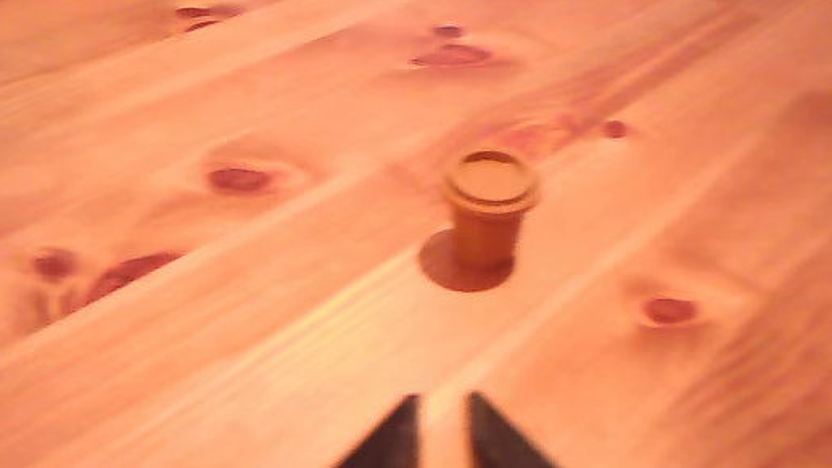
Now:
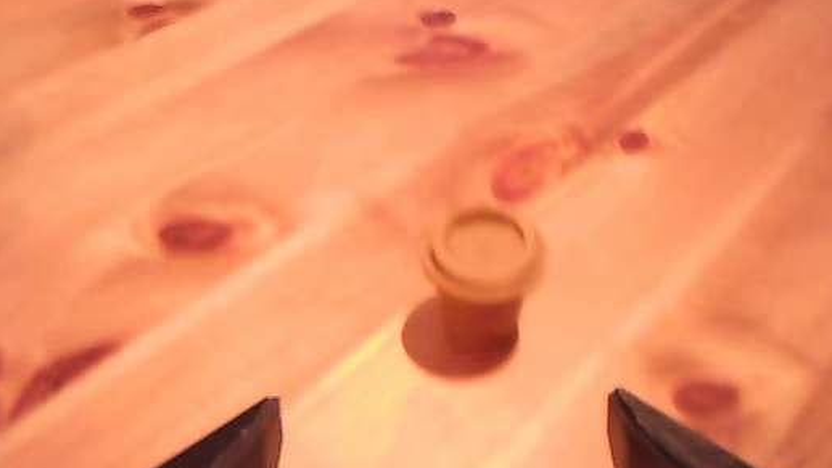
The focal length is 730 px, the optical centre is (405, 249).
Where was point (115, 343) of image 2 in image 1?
[173, 253]
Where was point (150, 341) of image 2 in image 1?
[202, 253]
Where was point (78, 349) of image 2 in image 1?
[141, 256]
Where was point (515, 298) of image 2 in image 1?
[517, 216]
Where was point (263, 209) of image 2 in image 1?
[297, 163]
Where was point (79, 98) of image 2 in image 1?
[134, 75]
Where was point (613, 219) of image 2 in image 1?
[596, 183]
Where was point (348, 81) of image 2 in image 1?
[369, 73]
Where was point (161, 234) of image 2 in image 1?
[210, 177]
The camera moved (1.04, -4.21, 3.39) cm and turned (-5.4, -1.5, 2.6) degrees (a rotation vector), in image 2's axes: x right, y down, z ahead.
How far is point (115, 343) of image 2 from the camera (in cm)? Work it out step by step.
Same point in image 1: (173, 253)
Lens distortion: small
With the camera's turn undone = (173, 253) rotated by (5.4, 1.5, -2.6) degrees = (192, 194)
Disparity in y = 194 - 343 = -149 px
Pixels from centre = 194 - 249 = -55 px
Depth = (focal length × move down - pixels from centre × move ahead) / disparity = (730 × (-4.21) - (-55) × 3.39) / (-149) = (-3073.3 - (-186.45)) / (-149) = -2886.85 / (-149) = 19.4 cm
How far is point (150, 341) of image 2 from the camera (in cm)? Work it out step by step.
Same point in image 1: (202, 253)
Lens distortion: small
With the camera's turn undone = (202, 253) rotated by (5.4, 1.5, -2.6) degrees = (221, 193)
Disparity in y = 193 - 341 = -148 px
Pixels from centre = 193 - 249 = -56 px
Depth = (focal length × move down - pixels from centre × move ahead) / disparity = (730 × (-4.21) - (-56) × 3.39) / (-148) = (-3073.3 - (-189.84)) / (-148) = -2883.46 / (-148) = 19.5 cm
